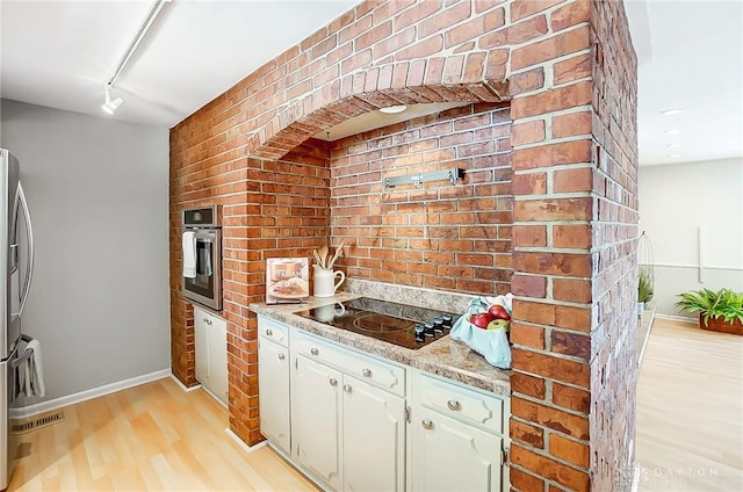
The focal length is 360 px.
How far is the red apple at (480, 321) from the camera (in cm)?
139.6
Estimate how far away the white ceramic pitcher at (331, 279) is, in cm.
261.3
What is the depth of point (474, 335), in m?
1.38
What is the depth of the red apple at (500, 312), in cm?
140.0
